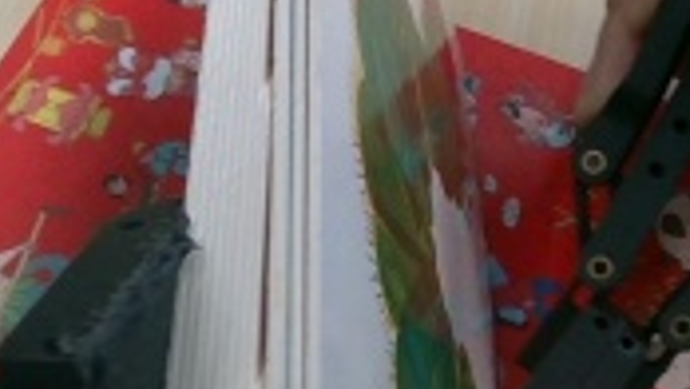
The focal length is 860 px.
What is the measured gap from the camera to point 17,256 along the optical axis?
0.206 meters

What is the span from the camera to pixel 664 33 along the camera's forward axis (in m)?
0.169

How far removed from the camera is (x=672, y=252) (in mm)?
228

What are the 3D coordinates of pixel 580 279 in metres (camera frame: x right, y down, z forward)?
(0.051, 0.018, 0.185)

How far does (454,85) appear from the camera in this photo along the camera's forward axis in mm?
231

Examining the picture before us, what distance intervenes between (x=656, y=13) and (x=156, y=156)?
126 millimetres

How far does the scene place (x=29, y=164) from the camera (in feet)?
0.716

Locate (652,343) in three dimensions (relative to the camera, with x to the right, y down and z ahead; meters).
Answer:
(0.066, 0.032, 0.181)

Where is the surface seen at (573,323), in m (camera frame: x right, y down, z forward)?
(0.049, 0.027, 0.181)

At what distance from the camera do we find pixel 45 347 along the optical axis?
2.75 inches

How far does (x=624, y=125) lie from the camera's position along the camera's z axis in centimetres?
17.6

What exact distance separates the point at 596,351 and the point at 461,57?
11.0cm

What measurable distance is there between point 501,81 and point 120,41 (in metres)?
0.110

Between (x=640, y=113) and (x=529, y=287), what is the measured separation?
65 millimetres

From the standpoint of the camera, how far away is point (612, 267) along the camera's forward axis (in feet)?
0.591

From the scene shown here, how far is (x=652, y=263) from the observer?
0.738 feet

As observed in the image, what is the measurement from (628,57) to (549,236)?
66 mm
